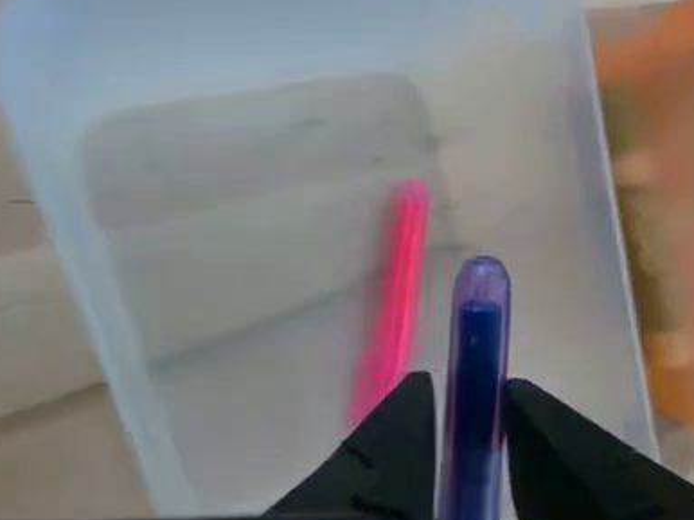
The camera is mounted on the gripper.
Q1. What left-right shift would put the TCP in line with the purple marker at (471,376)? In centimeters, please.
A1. 0.2 to the left

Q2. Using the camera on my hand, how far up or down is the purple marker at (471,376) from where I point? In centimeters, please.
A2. 0.9 up

